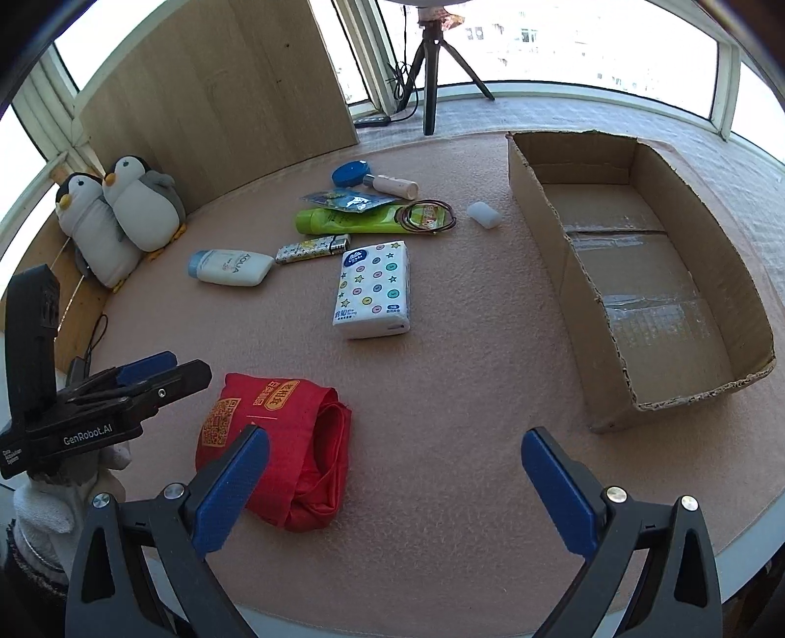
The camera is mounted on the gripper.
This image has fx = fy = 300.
If the gripper traveled in a straight line from the camera to each object, which trip would be shorter, the round blue lid located at (350, 173) or the white tissue pack located at (372, 304)?

the white tissue pack

With depth measured from the camera, does `depth(the round blue lid located at (350, 173)) < depth(the red pouch located at (298, 492))` hold?

no

